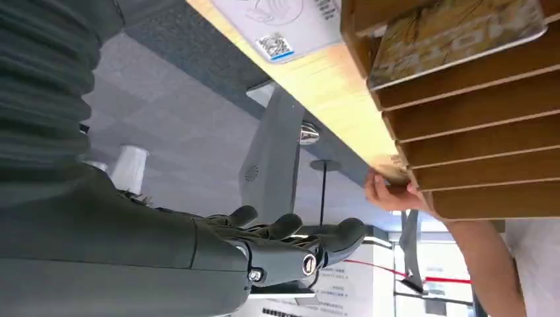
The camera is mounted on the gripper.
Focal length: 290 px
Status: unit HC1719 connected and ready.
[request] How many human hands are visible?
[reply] One
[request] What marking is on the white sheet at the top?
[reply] A QR code
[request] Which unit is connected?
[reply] HC1719
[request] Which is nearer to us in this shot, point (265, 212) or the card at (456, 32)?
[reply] The card at (456, 32)
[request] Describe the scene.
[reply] A dark robotic hand and a ribbed black sleeve fill the left side of a tilted indoor view. On the right, a person's hand touches a brown slatted object on a light wooden surface. A grey carpeted floor and bright windows are visible in the background.
